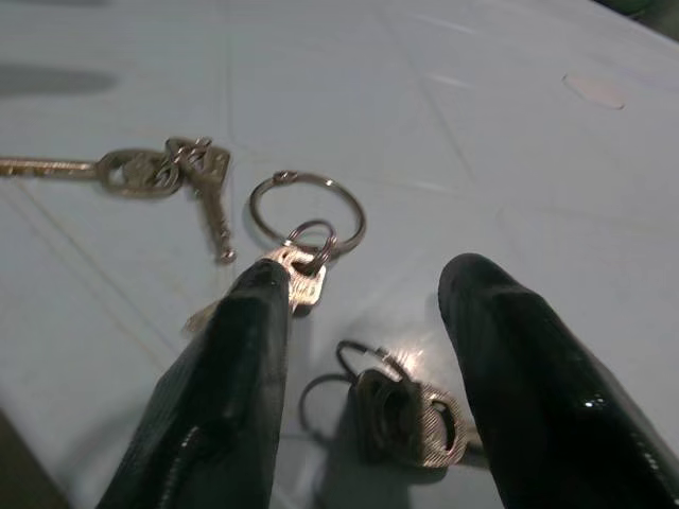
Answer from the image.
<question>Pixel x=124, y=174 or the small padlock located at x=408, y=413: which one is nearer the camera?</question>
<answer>the small padlock located at x=408, y=413</answer>
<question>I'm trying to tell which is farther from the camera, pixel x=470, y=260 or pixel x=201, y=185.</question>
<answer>pixel x=201, y=185</answer>
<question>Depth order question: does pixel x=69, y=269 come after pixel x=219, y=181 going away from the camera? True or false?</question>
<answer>false</answer>
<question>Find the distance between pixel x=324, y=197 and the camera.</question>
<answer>approximately 15 cm</answer>
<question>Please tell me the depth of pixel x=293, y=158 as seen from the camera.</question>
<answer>approximately 16 cm</answer>
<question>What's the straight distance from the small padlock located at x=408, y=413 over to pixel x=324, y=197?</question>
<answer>approximately 8 cm</answer>
